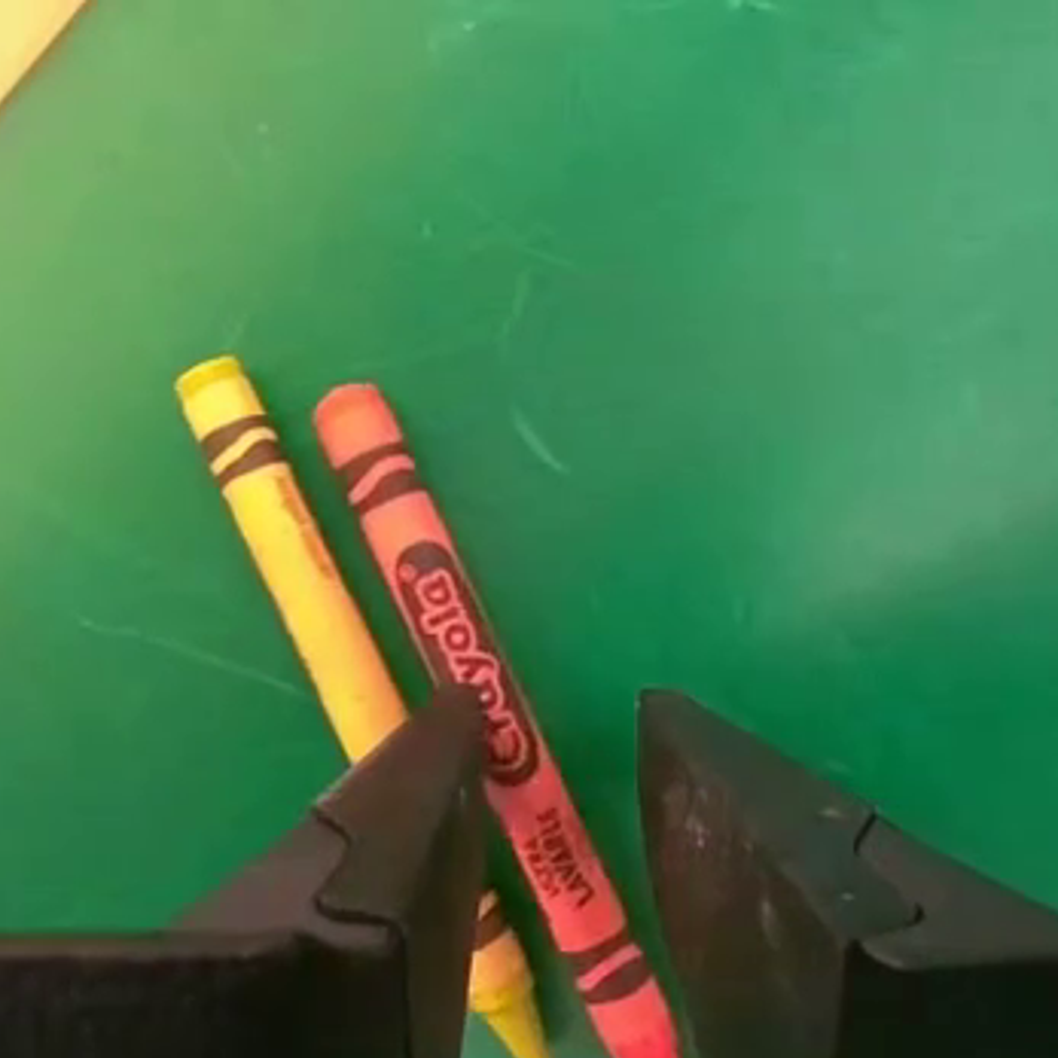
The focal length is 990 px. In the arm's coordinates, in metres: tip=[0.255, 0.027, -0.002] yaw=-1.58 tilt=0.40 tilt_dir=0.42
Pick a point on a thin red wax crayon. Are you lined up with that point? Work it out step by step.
Thin red wax crayon: pixel (516, 751)
Spot straight below the gripper: (568, 721)
Gap right in the picture ~ -0.006 m
Gap up in the picture ~ -0.003 m
Picture right, in the arm's axes = (cos(yaw), sin(yaw)) = (cos(-1.58), sin(-1.58)) = (-0.009, -1.000)
Picture up, in the arm's axes = (-sin(yaw), cos(yaw)) = (1.000, -0.009)
Move = gap right * picture right + gap up * picture up = -0.006 * (-0.009, -1.000) + (-0.003) * (1.000, -0.009) = (-0.003, 0.006) m
New position = tip + move = (0.255, 0.027) + (-0.003, 0.006) = (0.252, 0.033) m
Distance to move = sqrt((-0.003)**2 + 0.006**2) = 0.007 m
Lined up (within 0.02 m)? 0.007 < 0.02, so yes
